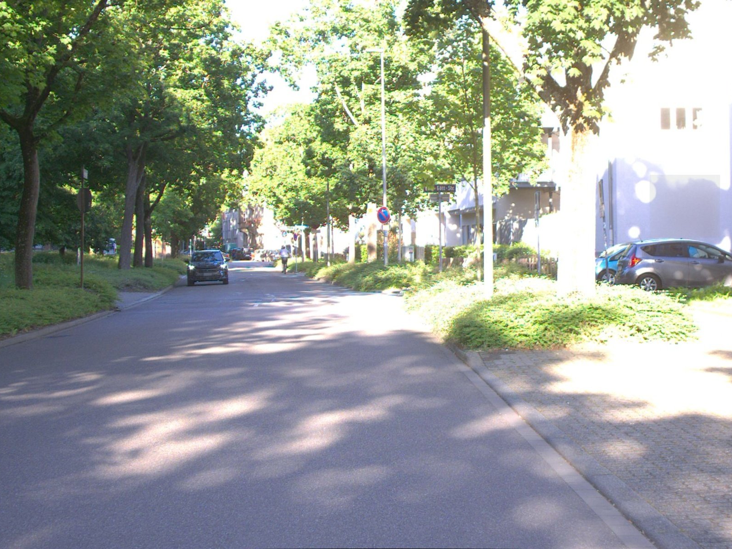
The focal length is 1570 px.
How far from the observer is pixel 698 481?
964 cm

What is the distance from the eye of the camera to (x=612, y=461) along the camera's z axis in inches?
423

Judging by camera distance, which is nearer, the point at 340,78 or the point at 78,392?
the point at 78,392

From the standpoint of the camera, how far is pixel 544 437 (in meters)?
12.2

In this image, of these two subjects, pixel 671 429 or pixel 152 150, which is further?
pixel 152 150

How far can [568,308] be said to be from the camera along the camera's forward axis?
20367 millimetres

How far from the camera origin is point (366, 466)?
34.8ft

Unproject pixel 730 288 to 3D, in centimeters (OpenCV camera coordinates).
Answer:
(786, 30, 3372)

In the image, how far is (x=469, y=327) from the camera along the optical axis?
75.4 ft

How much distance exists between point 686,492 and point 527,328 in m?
11.0

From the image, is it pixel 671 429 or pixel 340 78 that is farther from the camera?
pixel 340 78

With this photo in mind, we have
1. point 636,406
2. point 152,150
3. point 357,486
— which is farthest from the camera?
point 152,150

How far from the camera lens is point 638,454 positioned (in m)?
11.0

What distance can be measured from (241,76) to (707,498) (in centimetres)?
5377

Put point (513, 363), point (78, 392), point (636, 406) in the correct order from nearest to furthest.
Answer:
point (636, 406), point (78, 392), point (513, 363)

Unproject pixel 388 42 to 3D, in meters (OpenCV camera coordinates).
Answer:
(0.94, -9.62, 65.46)

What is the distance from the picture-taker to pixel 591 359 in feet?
61.0

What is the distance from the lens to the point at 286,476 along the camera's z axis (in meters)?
10.0

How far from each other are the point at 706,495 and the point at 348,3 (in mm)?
59621

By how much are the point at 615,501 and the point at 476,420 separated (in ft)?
13.4

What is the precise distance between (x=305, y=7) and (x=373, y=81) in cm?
445

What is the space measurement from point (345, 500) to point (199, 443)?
2777 mm

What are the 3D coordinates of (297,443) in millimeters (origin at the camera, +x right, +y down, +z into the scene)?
(-508, 1244, 11619)
